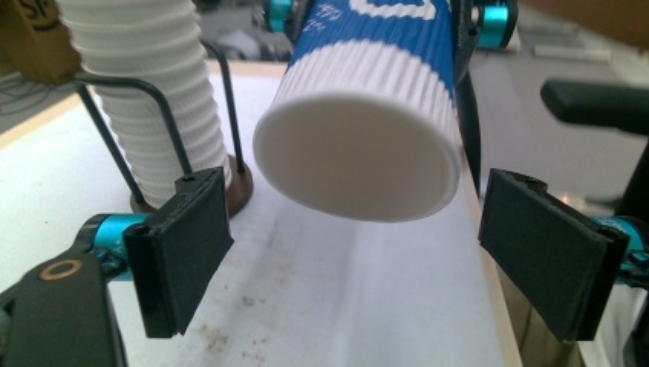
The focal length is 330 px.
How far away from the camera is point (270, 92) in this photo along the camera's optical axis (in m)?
0.48

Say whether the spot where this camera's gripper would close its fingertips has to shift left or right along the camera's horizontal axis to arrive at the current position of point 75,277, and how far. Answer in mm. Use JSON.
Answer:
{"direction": "left", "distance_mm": 55}

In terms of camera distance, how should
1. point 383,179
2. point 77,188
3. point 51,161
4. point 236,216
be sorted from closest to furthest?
point 383,179, point 236,216, point 77,188, point 51,161

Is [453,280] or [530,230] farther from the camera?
[453,280]

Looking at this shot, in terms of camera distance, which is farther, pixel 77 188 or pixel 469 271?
pixel 77 188

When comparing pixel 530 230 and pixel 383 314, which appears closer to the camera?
pixel 530 230

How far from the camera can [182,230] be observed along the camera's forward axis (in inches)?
3.05

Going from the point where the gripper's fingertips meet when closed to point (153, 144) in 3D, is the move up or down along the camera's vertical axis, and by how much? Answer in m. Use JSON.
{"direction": "up", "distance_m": 0.035}

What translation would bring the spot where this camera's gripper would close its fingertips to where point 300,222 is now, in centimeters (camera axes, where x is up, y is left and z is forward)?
(-2.6, 3.0, 17.0)

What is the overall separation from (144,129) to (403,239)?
20.9 cm

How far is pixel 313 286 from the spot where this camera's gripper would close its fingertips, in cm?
13.9

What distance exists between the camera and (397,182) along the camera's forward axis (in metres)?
0.10

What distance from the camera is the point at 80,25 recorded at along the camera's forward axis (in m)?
0.19

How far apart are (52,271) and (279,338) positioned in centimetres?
16.7

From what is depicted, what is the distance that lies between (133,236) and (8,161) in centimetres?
41.9

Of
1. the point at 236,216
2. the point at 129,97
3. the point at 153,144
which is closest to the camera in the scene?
the point at 129,97

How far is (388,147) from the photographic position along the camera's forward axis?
0.313ft

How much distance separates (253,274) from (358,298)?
0.08m

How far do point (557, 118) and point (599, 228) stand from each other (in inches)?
12.82

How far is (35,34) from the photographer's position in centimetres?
189.0

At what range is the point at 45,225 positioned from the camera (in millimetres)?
283

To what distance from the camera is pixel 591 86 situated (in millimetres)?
341

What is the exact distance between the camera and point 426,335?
0.682 feet

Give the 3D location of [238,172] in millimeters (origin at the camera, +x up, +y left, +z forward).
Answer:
(11, 83, 318)

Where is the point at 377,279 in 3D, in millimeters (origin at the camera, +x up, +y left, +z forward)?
(-69, -38, 240)

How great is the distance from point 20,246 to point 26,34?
2.35 m

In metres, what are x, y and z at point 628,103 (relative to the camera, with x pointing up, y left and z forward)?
(0.076, -0.290, 0.315)
